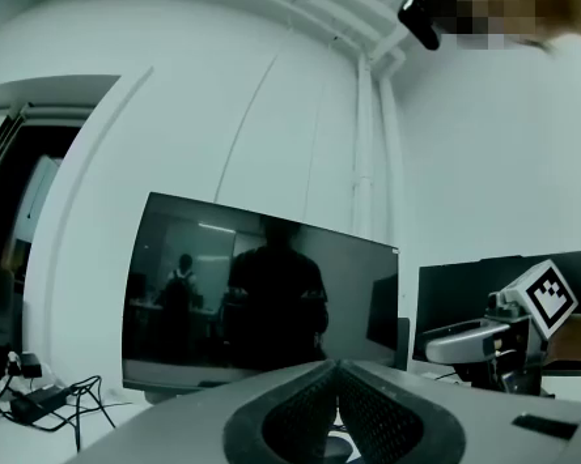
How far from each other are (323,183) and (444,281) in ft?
1.925

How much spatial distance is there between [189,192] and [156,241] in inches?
12.40

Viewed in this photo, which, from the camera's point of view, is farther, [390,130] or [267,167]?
[390,130]

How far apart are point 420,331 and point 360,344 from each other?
0.280m

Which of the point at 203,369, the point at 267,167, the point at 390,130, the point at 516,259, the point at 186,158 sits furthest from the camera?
the point at 390,130

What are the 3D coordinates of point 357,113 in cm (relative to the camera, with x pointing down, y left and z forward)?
(-69.5, -35.3, 103.1)

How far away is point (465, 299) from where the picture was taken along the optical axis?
41.6cm

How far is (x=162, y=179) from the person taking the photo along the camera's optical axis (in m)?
0.602

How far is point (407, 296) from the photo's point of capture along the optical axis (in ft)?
2.296

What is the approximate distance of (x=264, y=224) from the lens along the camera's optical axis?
41.4 centimetres

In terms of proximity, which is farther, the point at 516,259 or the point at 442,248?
the point at 442,248

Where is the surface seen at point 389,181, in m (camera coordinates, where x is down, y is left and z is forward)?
(-0.275, -0.487, 0.923)

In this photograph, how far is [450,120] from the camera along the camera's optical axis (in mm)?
931

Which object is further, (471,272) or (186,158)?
(186,158)

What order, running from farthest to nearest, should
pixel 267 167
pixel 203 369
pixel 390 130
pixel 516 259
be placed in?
pixel 390 130, pixel 267 167, pixel 516 259, pixel 203 369

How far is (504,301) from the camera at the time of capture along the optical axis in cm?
14.7

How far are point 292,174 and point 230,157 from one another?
0.756ft

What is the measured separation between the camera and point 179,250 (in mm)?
354

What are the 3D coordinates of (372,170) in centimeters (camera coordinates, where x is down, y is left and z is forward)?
(-28.2, -34.9, 82.0)

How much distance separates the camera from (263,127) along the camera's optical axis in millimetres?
790

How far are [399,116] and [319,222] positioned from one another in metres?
1.228

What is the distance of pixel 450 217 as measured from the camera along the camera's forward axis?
807 millimetres

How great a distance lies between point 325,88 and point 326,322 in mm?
1198
